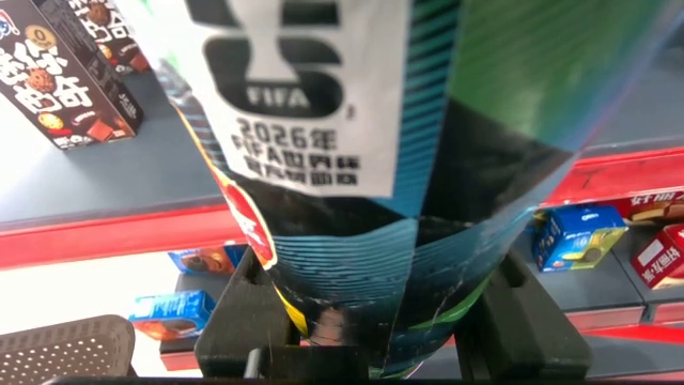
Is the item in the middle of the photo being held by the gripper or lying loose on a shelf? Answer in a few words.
Held by the gripper
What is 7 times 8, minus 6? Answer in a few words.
It is 50
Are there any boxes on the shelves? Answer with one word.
Yes
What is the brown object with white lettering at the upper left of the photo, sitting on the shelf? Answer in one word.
Box
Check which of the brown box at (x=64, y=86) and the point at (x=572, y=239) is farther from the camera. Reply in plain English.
The point at (x=572, y=239) sits farther back.
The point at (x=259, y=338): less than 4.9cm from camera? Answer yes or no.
no
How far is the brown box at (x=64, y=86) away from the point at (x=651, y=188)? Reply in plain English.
It's about 53.4cm.
